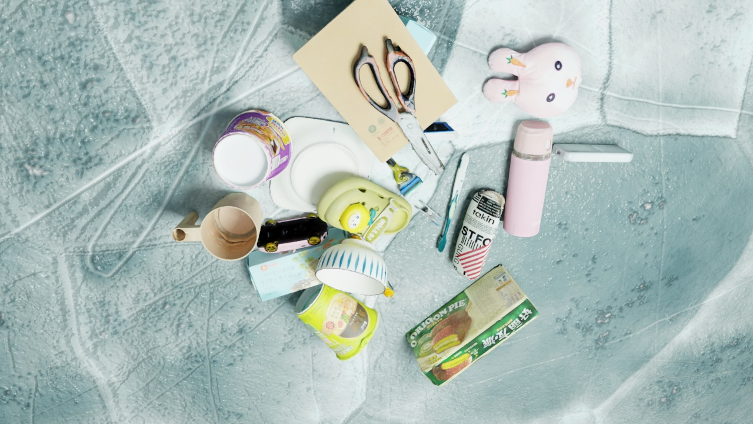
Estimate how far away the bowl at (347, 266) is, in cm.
87.1
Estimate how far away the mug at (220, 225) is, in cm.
83.3
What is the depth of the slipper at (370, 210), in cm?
87.9
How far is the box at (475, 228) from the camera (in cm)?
98.3
